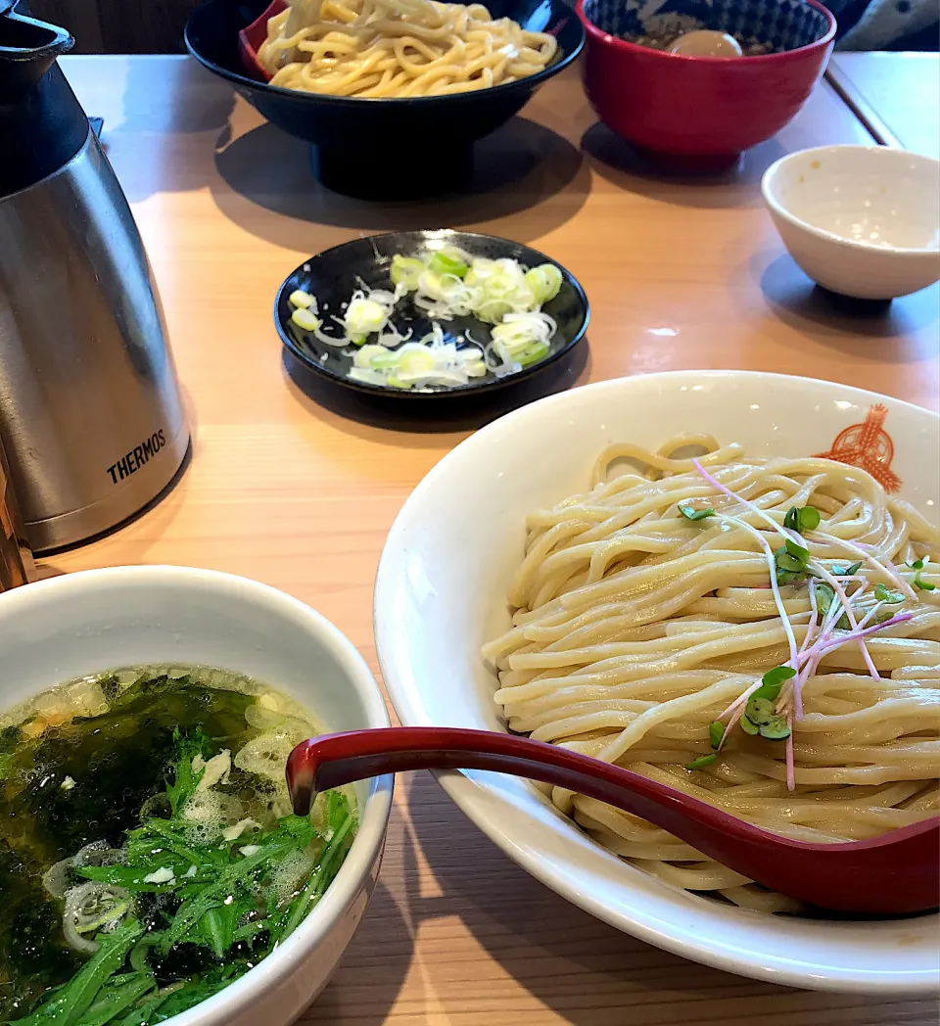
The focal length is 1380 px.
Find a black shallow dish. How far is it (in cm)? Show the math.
Location: (376, 273)
Endpoints: (274, 301), (588, 310)
Size in the image = sqrt((588 - 274)^2 + (310 - 301)^2) = 314 px
Physical size ≈ 14.0 cm
Distance from the camera = focal length * physical size / size in the image = 1380 * 14.0 / 314 = 61.5 cm
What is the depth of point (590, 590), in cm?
47.7
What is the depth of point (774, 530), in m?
0.483
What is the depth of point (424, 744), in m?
0.401
